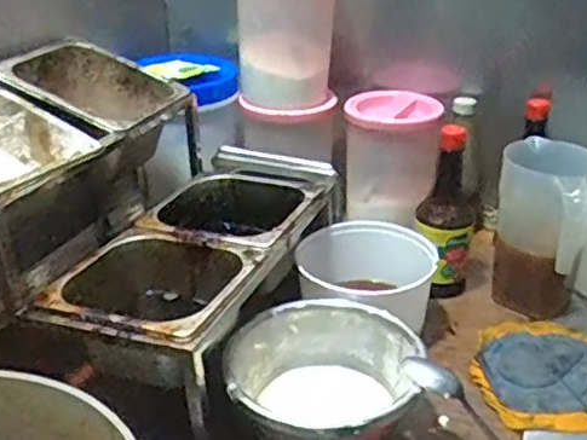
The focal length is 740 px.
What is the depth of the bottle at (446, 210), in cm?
90.8
